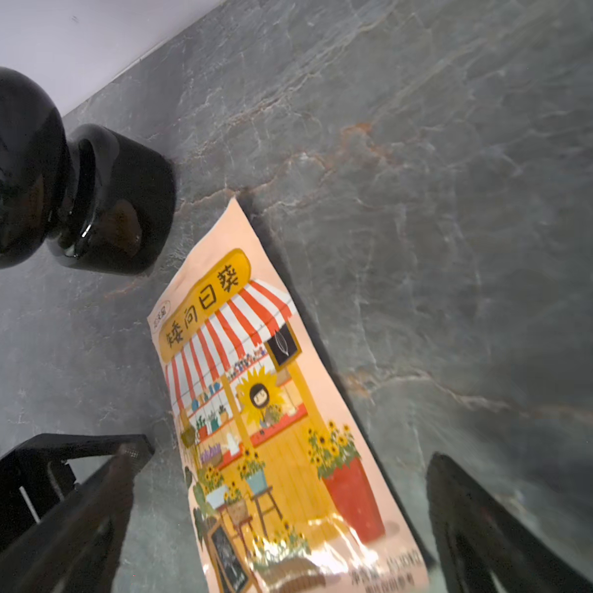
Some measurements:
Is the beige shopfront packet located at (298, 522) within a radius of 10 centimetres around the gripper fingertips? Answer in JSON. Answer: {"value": true}
